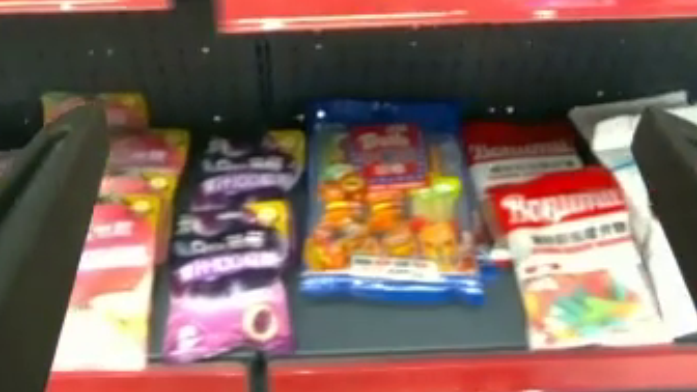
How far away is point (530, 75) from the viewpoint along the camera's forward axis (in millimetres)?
734

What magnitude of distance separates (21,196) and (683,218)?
4.03 inches

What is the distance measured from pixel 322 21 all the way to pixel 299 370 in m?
0.385

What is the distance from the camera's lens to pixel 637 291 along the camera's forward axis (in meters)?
0.616

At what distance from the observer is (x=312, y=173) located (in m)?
0.672

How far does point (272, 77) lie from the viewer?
0.712 metres

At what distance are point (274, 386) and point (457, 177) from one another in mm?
262

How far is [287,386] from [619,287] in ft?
0.999

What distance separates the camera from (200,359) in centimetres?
58.0

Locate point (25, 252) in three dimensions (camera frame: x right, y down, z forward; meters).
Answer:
(-0.043, 0.007, 0.089)

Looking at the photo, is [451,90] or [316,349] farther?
[451,90]

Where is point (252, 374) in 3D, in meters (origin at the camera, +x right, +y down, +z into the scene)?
(-0.083, 0.153, 0.591)

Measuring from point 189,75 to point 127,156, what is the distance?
107 mm

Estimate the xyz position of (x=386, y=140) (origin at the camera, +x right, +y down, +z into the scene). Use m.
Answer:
(0.039, -0.057, 0.696)

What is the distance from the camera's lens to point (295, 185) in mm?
693

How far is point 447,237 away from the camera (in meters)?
0.630

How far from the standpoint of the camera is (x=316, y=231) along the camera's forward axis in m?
0.631

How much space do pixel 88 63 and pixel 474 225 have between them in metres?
0.425

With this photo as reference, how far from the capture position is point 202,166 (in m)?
0.707

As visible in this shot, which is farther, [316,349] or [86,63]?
[86,63]
